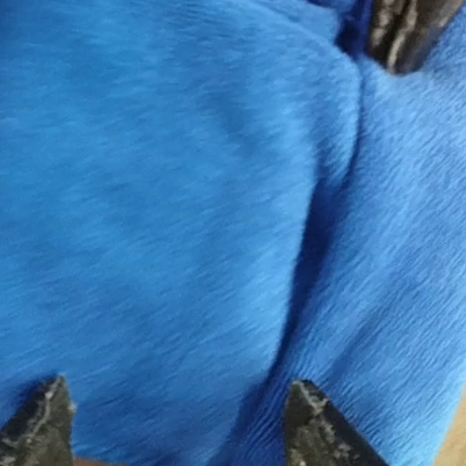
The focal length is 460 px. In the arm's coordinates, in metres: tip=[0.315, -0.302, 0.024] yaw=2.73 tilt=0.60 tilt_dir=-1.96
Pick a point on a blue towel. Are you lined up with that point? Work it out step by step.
Blue towel: pixel (86, 138)
Spot straight below the gripper: (176, 405)
Gap right in the image ≈ -0.020 m
Gap up in the image ≈ 0.060 m
Image right, in the arm's axes = (cos(yaw), sin(yaw)) = (cos(2.73), sin(2.73)) = (-0.916, 0.400)
Image up, in the arm's axes = (-sin(yaw), cos(yaw)) = (-0.400, -0.916)
Move = gap right × image right + gap up × image up = -0.020 × (-0.916, 0.400) + 0.060 × (-0.400, -0.916) = (-0.006, -0.063) m
Target = tip + move = (0.315, -0.302) + (-0.006, -0.063) = (0.309, -0.365) m
Distance to move = √((-0.006)² + (-0.063)²) = 0.063 m
Lined up (within 0.02 m)? 0.063 ≥ 0.02, so no
